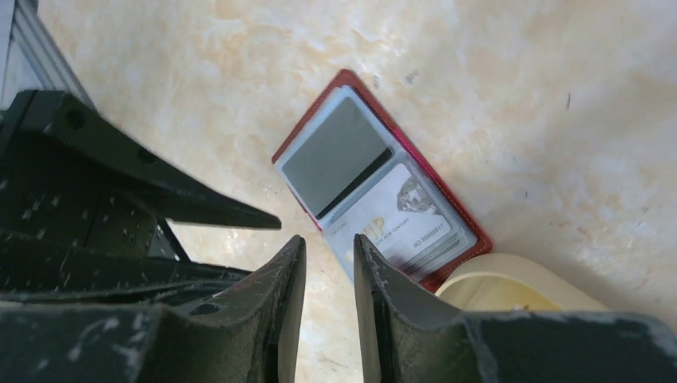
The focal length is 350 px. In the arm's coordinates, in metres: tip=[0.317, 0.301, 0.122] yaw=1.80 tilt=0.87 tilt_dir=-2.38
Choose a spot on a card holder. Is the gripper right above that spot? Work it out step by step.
Card holder: at (370, 191)
Spot straight below the gripper: (403, 207)
Error right in the image ≈ -0.026 m
Error up in the image ≈ 0.009 m
Image right, in the arm's axes = (cos(yaw), sin(yaw)) = (cos(1.80), sin(1.80)) = (-0.227, 0.974)
Image up, in the arm's axes = (-sin(yaw), cos(yaw)) = (-0.974, -0.227)
Move = error right · image right + error up · image up = -0.026 · (-0.227, 0.974) + 0.009 · (-0.974, -0.227) = (-0.003, -0.027) m
Target = tip + move = (0.317, 0.301) + (-0.003, -0.027) = (0.314, 0.274) m
Distance to move = √((-0.003)² + (-0.027)²) = 0.027 m
Lined up (within 0.02 m)? 0.027 ≥ 0.02, so no
